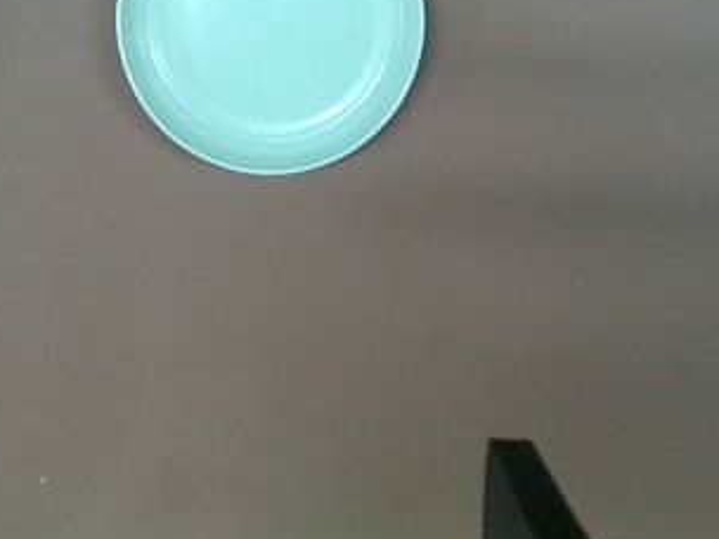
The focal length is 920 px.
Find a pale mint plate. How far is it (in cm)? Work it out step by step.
Position in the image: (270, 15)
Edge pixels: (117, 20), (424, 20)
Span in pixels = 424 - 117 = 307 px
Actual span ≈ 19.9 cm
Depth = focal length × actual span / span in pixels = 920 × 19.9 / 307 = 59.6 cm
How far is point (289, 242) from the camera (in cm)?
65.2
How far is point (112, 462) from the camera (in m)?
0.698
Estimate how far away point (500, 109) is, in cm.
62.5
